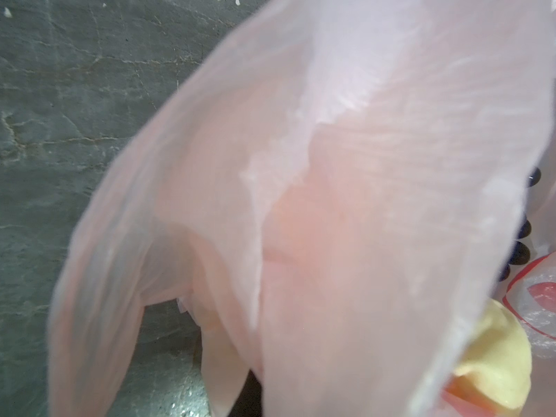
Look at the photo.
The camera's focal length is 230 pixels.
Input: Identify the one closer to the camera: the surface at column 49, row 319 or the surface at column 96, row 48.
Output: the surface at column 49, row 319
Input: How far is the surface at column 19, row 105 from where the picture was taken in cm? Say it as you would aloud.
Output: eleven centimetres
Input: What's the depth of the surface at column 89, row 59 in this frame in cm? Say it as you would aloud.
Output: twelve centimetres
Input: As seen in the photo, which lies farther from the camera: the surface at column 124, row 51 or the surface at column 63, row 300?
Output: the surface at column 124, row 51
